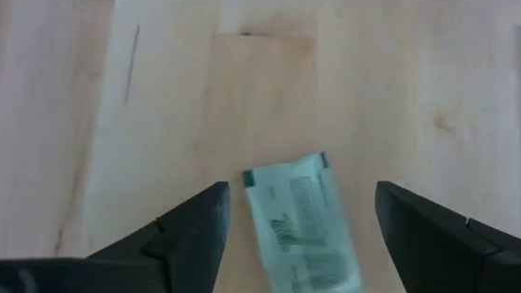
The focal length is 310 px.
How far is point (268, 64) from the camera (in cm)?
12.9
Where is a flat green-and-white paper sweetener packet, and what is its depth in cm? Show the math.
Location: (302, 232)
Edges: (260, 250), (348, 229)
Apparent span = sqrt((348 - 260)**2 + (250 - 229)**2) = 90 px
Real span ~ 3.5 cm
Distance = focal length * real span / apparent span = 310 * 3.5 / 90 = 12.1 cm
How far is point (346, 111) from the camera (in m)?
0.126
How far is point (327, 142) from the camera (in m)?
0.124
